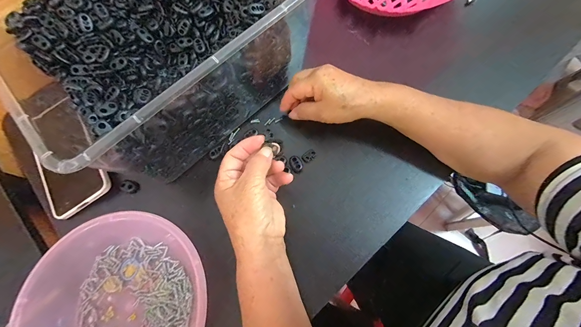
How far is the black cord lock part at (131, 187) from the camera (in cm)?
32.6
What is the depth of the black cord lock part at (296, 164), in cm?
32.5
